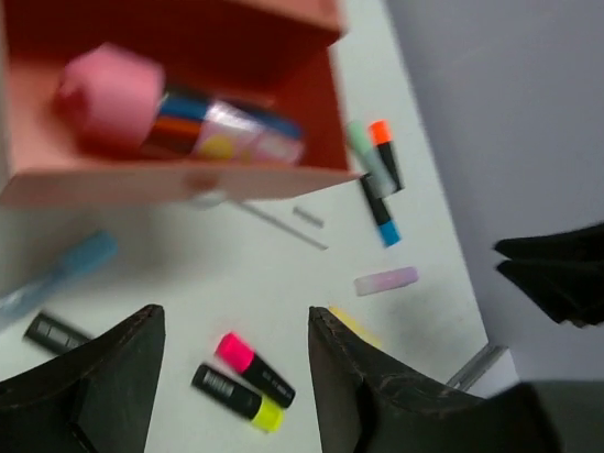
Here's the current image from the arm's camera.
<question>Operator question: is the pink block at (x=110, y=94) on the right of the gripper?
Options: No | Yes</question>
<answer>No</answer>
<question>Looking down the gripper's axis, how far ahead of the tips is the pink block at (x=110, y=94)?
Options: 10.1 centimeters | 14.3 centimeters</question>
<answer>10.1 centimeters</answer>
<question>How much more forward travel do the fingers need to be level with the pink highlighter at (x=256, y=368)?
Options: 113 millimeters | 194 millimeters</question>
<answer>113 millimeters</answer>
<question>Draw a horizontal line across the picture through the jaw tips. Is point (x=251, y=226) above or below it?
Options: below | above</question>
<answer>above</answer>
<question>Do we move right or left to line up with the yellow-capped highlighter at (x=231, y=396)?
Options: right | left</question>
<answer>left</answer>
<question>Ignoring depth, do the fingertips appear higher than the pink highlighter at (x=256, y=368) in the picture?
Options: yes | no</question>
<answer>yes</answer>
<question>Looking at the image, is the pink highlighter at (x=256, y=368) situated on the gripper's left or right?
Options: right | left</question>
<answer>right</answer>
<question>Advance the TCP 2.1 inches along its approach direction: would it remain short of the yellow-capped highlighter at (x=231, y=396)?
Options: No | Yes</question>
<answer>Yes</answer>
